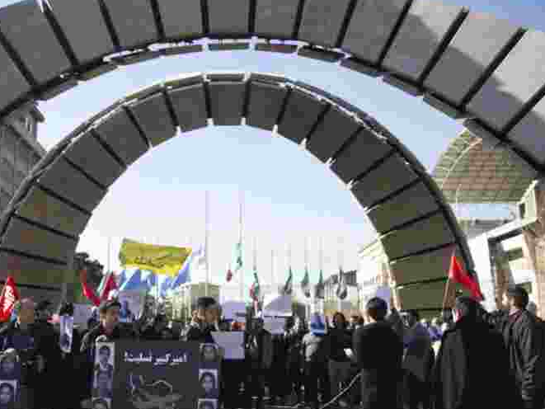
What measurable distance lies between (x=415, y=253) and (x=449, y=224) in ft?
3.52

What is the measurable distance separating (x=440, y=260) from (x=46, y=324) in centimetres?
1021

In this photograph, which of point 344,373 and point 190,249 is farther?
point 190,249

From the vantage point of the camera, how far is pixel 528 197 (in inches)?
1963

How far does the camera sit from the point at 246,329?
15685mm

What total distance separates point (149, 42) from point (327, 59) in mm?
2919

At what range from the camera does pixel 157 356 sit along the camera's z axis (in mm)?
6729

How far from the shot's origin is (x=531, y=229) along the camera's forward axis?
161 feet

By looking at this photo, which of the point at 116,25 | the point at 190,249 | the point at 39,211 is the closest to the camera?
the point at 116,25

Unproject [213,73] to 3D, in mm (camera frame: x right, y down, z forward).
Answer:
(-1404, -3109, 13863)

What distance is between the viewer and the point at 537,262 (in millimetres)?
49802

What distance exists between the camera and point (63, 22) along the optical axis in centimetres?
896

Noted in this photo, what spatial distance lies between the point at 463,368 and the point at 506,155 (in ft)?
14.9

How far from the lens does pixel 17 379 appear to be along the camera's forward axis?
6.15 m

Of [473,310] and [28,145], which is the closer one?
[473,310]

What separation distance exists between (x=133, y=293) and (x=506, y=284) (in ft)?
121

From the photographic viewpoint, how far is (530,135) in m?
8.65

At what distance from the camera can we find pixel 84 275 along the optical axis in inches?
817

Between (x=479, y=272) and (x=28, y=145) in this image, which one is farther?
(x=28, y=145)

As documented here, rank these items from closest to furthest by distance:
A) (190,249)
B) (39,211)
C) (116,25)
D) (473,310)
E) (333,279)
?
(473,310) → (116,25) → (39,211) → (190,249) → (333,279)

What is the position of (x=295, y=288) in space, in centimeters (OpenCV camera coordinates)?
(229, 846, 5863)

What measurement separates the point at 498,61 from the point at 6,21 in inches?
295

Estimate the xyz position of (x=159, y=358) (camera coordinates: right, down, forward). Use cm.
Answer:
(-134, 182, 673)
